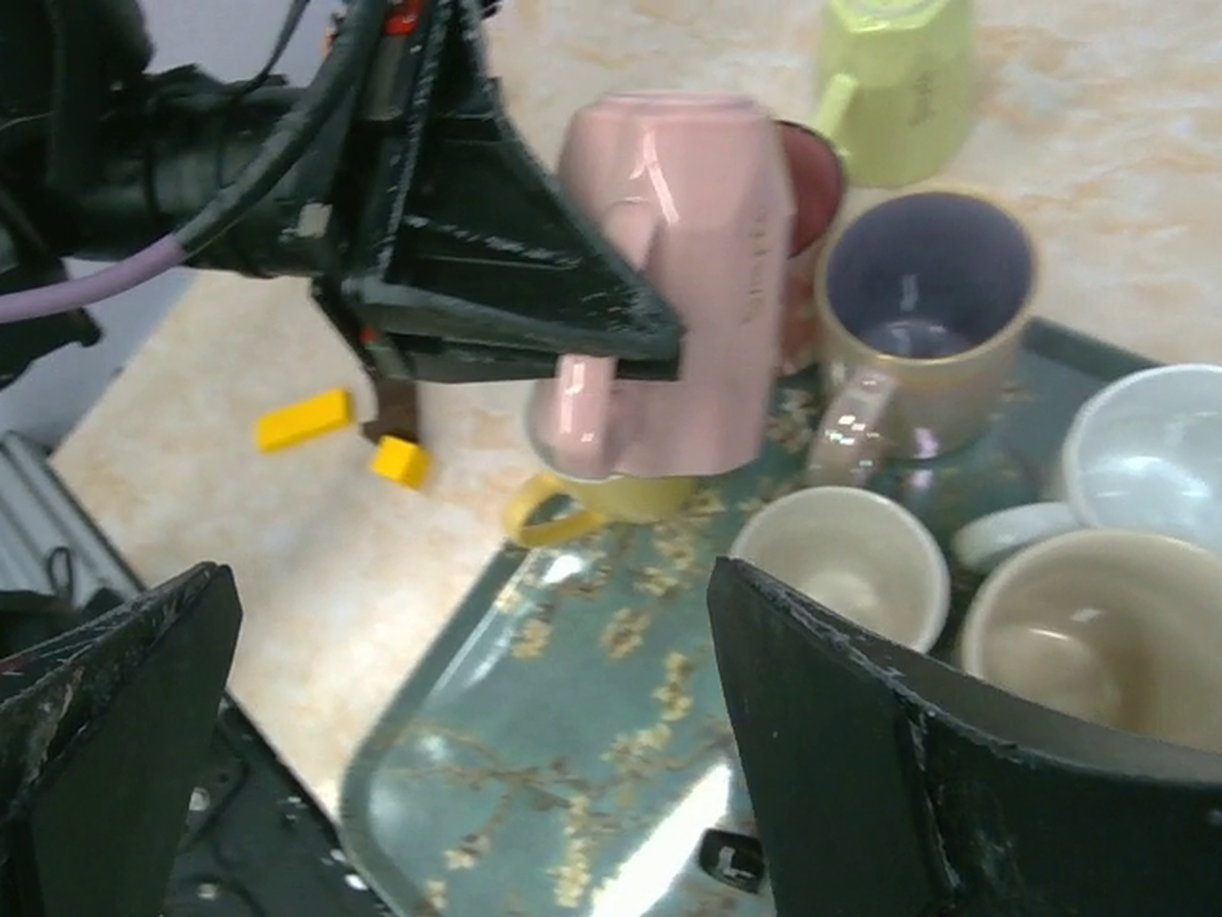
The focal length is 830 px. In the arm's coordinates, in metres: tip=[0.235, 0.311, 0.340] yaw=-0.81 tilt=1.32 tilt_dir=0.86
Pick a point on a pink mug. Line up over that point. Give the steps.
Pink mug: pixel (671, 170)
Where the gripper would land: (712, 750)
Error right in the image ≈ 0.039 m (measured parallel to the ground, though from here the point appears left of the landing spot)
Error up in the image ≈ 0.124 m
Image right, in the arm's axes = (cos(yaw), sin(yaw)) = (cos(-0.81), sin(-0.81)) = (0.689, -0.724)
Image up, in the arm's axes = (-sin(yaw), cos(yaw)) = (0.724, 0.689)
Move = error right × image right + error up × image up = 0.039 × (0.689, -0.724) + 0.124 × (0.724, 0.689) = (0.117, 0.057) m
New position = tip + move = (0.235, 0.311) + (0.117, 0.057) = (0.352, 0.368) m
Length of the move = √(0.117² + 0.057²) = 0.130 m
Lined up before the move (within 0.02 m)? 0.130 ≥ 0.02, so no
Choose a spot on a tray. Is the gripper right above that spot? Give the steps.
Tray: pixel (543, 782)
Where the gripper would land: (712, 750)
Error right in the image ≈ -0.092 m
Error up in the image ≈ -0.012 m
Image right, in the arm's axes = (cos(yaw), sin(yaw)) = (cos(-0.81), sin(-0.81)) = (0.689, -0.724)
Image up, in the arm's axes = (-sin(yaw), cos(yaw)) = (0.724, 0.689)
Move = error right × image right + error up × image up = -0.092 × (0.689, -0.724) + (-0.012) × (0.724, 0.689) = (-0.072, 0.058) m
New position = tip + move = (0.235, 0.311) + (-0.072, 0.058) = (0.163, 0.369) m
Length of the move = √((-0.072)² + 0.058²) = 0.092 m
Lined up (within 0.02 m)? 0.092 ≥ 0.02, so no
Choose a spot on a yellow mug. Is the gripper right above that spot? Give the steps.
Yellow mug: pixel (896, 42)
Where the gripper would land: (712, 750)
Error right in the image ≈ 0.141 m
Error up in the image ≈ 0.318 m
Image right, in the arm's axes = (cos(yaw), sin(yaw)) = (cos(-0.81), sin(-0.81)) = (0.689, -0.724)
Image up, in the arm's axes = (-sin(yaw), cos(yaw)) = (0.724, 0.689)
Move = error right × image right + error up × image up = 0.141 × (0.689, -0.724) + 0.318 × (0.724, 0.689) = (0.327, 0.117) m
New position = tip + move = (0.235, 0.311) + (0.327, 0.117) = (0.562, 0.428) m
Length of the move = √(0.327² + 0.117²) = 0.347 m
Lined up (within 0.02 m)? 0.347 ≥ 0.02, so no
